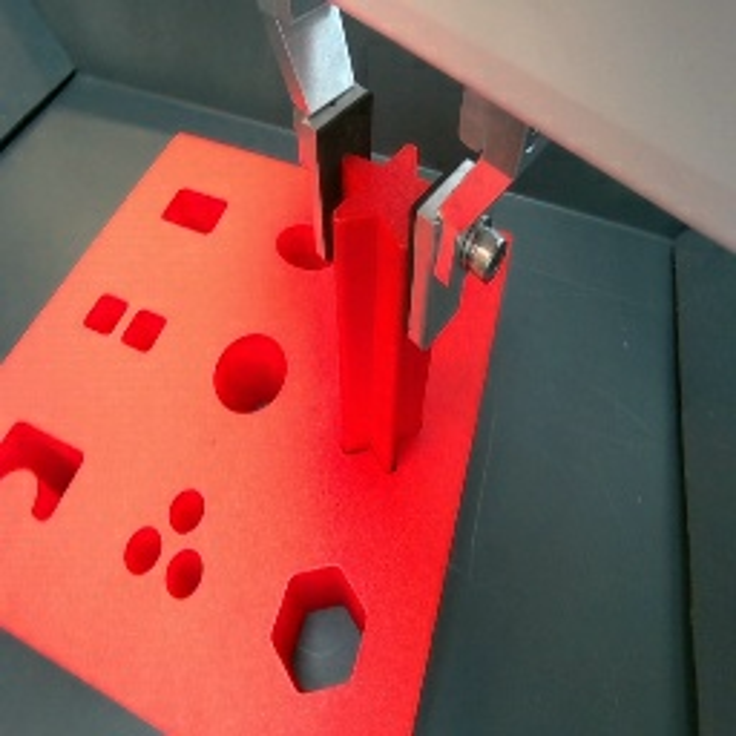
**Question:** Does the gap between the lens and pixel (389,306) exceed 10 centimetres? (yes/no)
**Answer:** Yes.

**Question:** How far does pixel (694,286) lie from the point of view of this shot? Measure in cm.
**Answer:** 28.7

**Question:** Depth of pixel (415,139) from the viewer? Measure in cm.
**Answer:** 35.0

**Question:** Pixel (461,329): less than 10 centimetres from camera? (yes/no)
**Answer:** No.

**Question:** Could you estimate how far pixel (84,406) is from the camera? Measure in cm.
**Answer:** 21.4

